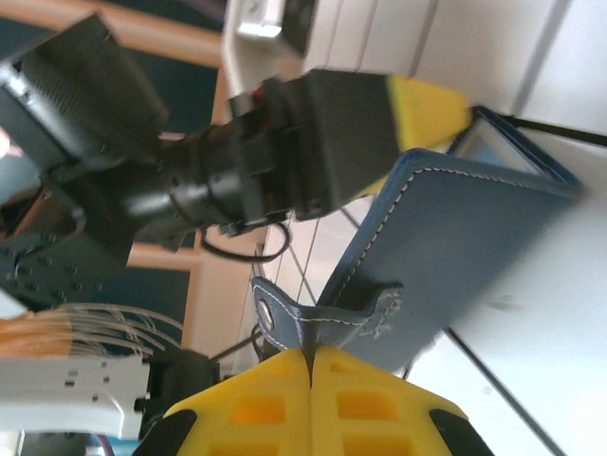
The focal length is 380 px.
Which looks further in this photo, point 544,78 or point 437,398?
point 544,78

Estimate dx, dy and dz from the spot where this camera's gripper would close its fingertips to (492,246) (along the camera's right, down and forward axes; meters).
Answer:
(0.064, -0.029, 0.037)

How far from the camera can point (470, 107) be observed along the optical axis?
0.187 m

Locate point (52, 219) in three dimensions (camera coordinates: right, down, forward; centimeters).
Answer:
(-14.2, -0.7, 21.0)

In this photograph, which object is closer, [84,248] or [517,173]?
[517,173]

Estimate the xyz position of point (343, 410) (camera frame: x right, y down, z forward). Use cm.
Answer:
(0.8, 3.3, 7.0)

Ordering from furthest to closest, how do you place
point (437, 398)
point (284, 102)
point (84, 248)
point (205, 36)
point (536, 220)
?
point (205, 36) → point (84, 248) → point (284, 102) → point (536, 220) → point (437, 398)

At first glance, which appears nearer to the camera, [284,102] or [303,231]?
[284,102]

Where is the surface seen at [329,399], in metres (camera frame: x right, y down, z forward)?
(0.005, 0.030, 0.067)

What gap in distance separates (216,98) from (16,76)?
419 millimetres

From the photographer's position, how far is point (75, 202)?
201mm

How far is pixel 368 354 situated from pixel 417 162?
9.0 cm

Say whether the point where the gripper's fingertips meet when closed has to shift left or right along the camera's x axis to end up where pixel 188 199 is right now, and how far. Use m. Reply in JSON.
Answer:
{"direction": "left", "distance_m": 0.065}

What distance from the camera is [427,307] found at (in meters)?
0.143

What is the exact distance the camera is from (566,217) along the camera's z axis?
0.435ft

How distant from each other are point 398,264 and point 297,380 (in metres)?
0.054

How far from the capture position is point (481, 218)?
4.54 inches

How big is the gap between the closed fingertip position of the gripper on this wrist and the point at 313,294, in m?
0.286

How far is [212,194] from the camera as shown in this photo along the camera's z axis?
0.199 meters

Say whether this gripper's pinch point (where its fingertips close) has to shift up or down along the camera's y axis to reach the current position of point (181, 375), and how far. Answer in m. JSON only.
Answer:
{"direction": "down", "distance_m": 0.110}

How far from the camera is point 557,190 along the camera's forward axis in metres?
0.122

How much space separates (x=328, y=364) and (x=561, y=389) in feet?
0.328

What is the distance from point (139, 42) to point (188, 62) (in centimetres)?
6.7

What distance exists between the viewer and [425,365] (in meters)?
0.199

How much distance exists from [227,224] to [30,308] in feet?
0.455

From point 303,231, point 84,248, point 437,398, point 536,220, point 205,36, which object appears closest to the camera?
point 437,398

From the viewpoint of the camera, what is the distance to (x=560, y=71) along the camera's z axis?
14.2cm
